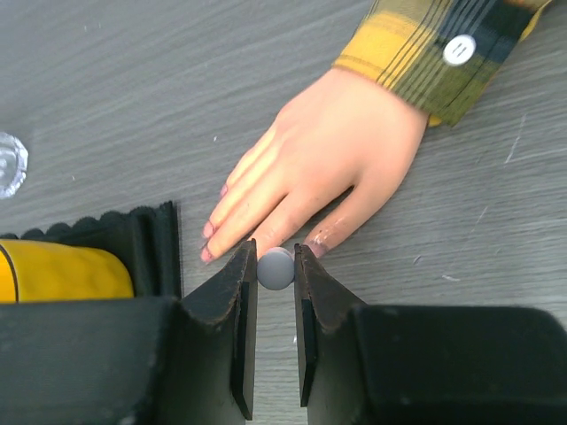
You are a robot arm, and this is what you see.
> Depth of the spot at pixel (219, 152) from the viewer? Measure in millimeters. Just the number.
253
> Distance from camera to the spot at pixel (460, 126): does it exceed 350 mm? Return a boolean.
False
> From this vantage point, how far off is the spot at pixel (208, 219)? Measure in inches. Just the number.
9.7
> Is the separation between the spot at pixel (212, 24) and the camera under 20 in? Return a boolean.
True
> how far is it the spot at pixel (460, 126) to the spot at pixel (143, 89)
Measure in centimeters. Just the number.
25.0
